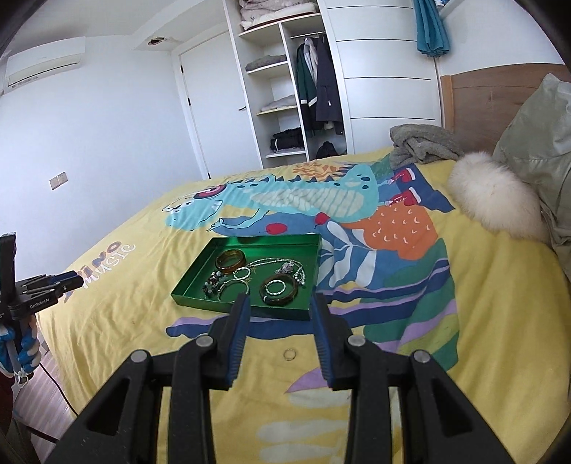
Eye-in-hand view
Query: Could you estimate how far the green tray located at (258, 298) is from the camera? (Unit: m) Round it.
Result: 0.42
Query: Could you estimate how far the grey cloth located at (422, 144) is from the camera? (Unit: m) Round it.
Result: 0.65
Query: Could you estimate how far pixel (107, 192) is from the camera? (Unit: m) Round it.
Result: 1.54
